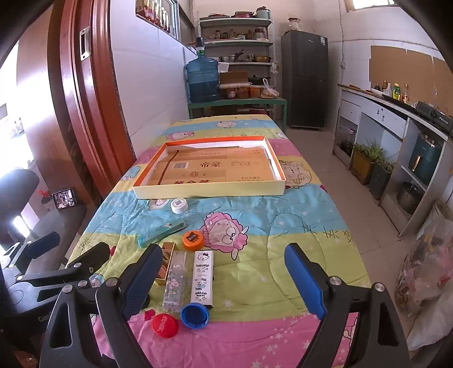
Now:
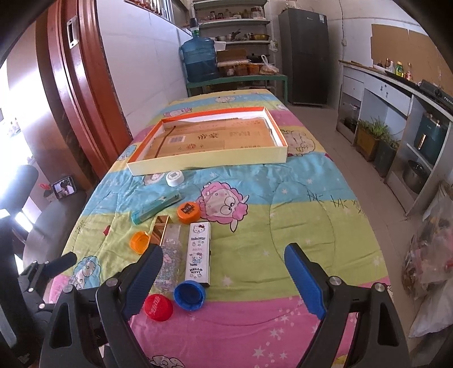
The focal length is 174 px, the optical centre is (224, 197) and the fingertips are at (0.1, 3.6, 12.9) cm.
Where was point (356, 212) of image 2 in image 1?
[346, 241]
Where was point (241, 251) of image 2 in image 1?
[241, 278]
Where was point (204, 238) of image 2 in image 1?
[208, 265]
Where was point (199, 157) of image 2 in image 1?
[202, 187]
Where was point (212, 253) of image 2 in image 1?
[215, 279]
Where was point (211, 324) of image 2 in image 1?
[213, 341]
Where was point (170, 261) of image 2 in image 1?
[177, 285]
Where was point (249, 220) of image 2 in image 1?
[248, 250]
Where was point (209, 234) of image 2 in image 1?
[212, 262]
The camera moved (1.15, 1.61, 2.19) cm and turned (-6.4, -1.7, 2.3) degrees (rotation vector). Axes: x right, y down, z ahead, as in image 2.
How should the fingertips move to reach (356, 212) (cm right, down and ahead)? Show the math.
Match in image 1: (346, 241)
Lens distortion: too large to triangulate
Depth ≈ 19.7 cm
Right of the camera ≈ 19.0 cm
Down from the camera ≈ 2.1 cm
From the fingertips = (right, down, depth) - fingertips = (19.0, 2.1, 19.7) - (0.1, 3.6, 12.9) = (18.9, -1.5, 6.8) cm
Would the fingertips close on that exact spot? no
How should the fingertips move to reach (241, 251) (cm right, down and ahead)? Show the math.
Match in image 1: (241, 278)
Lens distortion: small
With the camera's turn undone = (241, 278) rotated by (6.4, 1.7, -2.3) degrees = (248, 255)
Parallax in x = 248 - 241 = 7 px, too small to triangulate
Depth ≈ 18.8 cm
Right of the camera ≈ 1.9 cm
Down from the camera ≈ 6.1 cm
From the fingertips = (right, down, depth) - fingertips = (1.9, 6.1, 18.8) - (0.1, 3.6, 12.9) = (1.8, 2.5, 5.9) cm
Would the fingertips close on that exact spot? no
